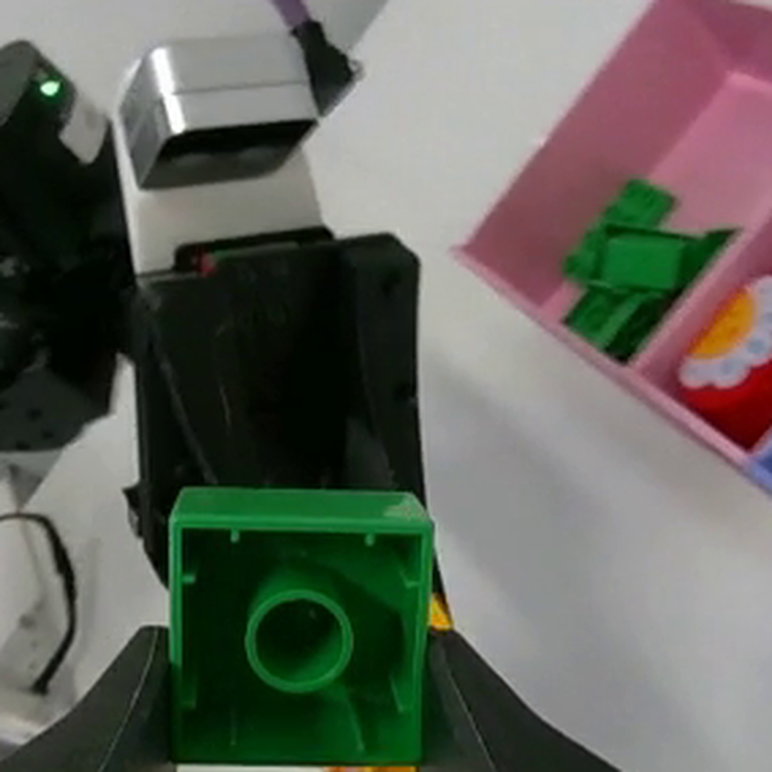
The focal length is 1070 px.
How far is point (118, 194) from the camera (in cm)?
34.5
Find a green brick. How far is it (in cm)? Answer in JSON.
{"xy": [297, 585], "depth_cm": 12.4}
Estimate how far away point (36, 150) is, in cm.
32.4
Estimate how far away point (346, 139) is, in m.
0.826
